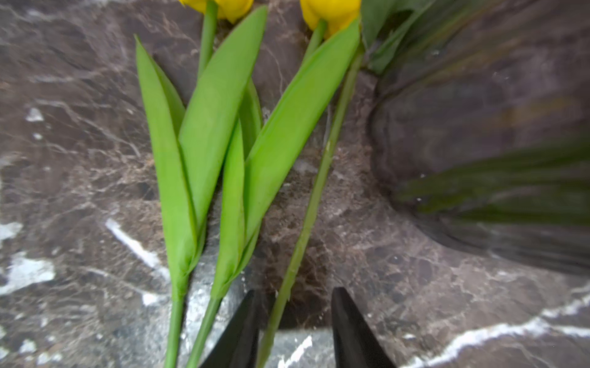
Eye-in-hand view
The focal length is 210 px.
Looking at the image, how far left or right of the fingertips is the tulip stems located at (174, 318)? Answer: left 0.060 m
